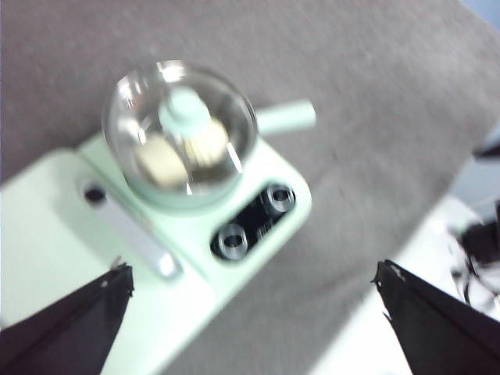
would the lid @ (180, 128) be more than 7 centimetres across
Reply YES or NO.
YES

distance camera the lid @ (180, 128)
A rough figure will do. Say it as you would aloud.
thirty-five centimetres

